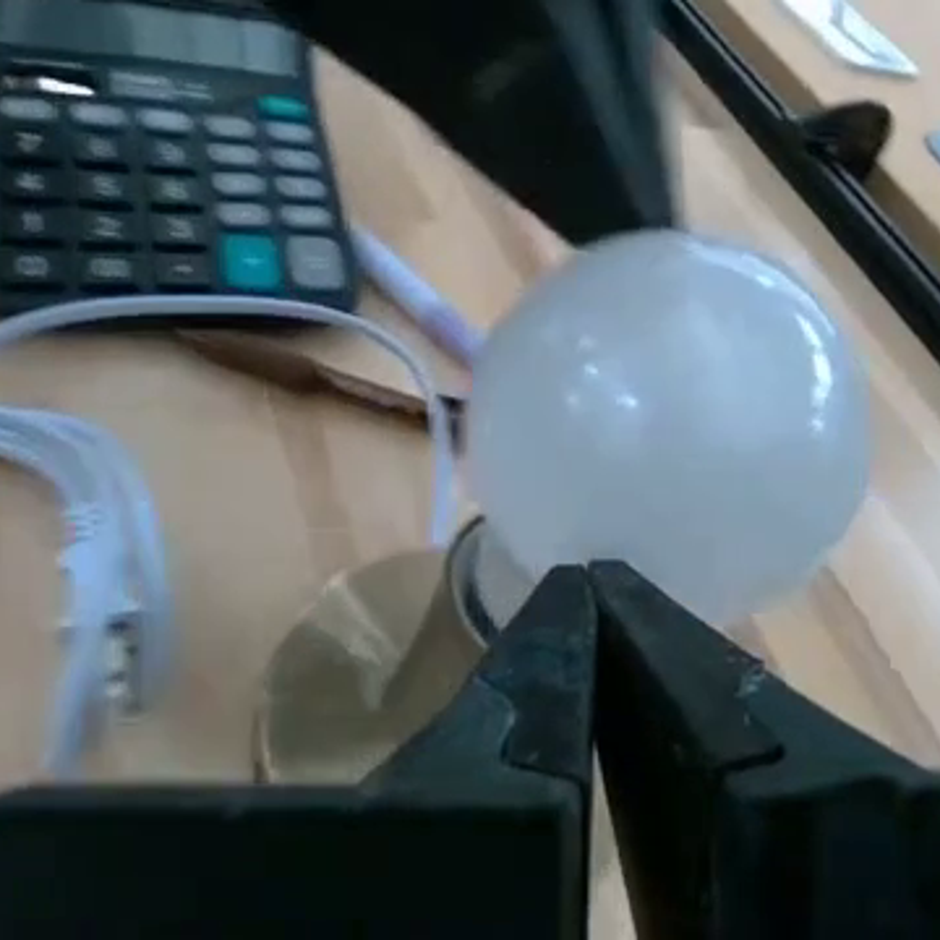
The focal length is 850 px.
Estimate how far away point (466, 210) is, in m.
0.370
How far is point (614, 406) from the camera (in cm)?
12.5
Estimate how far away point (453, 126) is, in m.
0.137
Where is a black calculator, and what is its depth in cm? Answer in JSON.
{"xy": [157, 178], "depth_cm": 28.7}
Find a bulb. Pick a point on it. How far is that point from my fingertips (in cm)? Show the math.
Where the fingertips would meet: pixel (596, 616), depth ≈ 10.9 cm
Bulb: pixel (667, 408), depth ≈ 12.3 cm
Ahead = object depth - fingertip depth = 12.3 - 10.9 = 1.4 cm
Right of the fingertips ≈ 1.2 cm
Down from the fingertips ≈ -2.8 cm
Total distance = √(ahead² + right² + down²) = √(1.4² + 1.2² + (-2.8)²) = 3.4 cm
